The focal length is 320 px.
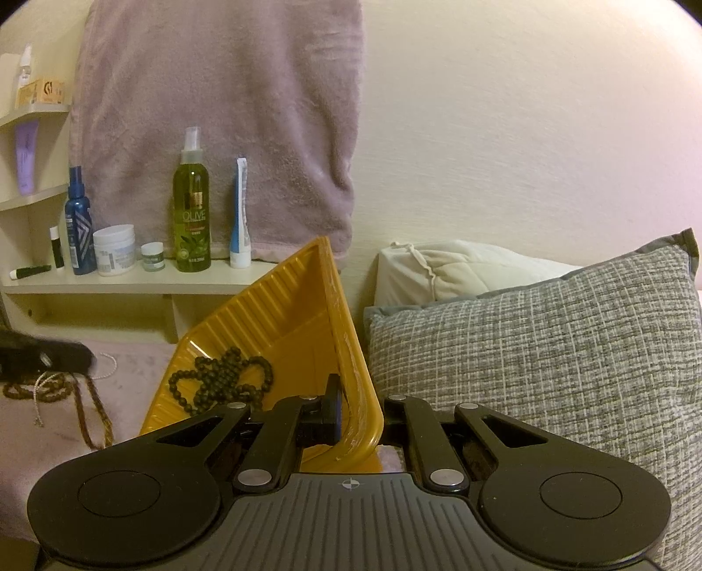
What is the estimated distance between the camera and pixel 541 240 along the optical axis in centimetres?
53.2

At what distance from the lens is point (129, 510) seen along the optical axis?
0.037m

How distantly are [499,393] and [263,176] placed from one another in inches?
14.24

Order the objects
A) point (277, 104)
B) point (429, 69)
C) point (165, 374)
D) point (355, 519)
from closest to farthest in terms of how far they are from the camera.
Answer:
point (355, 519)
point (165, 374)
point (277, 104)
point (429, 69)

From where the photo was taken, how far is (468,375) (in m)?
0.272

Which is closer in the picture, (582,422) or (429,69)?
(582,422)

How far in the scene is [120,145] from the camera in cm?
31.6

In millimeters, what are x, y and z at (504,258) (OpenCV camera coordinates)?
(197, -65, 395)

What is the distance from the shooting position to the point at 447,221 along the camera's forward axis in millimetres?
493

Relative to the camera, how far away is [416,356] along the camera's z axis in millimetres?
321

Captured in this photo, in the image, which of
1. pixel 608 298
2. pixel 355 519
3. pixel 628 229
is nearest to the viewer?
pixel 355 519

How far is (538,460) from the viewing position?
0.054 meters

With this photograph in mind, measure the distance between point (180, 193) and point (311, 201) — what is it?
16.9 cm

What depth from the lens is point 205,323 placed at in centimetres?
34.3

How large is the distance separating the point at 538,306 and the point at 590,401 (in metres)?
0.106

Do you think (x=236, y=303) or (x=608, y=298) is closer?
(x=608, y=298)

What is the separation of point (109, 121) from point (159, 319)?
0.312 meters

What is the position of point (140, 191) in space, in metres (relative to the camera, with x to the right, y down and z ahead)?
(-0.291, -0.157, 0.353)

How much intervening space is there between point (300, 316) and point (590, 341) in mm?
284

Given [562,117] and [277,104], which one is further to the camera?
[562,117]

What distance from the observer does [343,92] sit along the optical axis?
34.0 cm

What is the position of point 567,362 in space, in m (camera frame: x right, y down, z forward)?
(0.173, 0.045, 0.223)

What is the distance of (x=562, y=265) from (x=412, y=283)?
0.264 metres
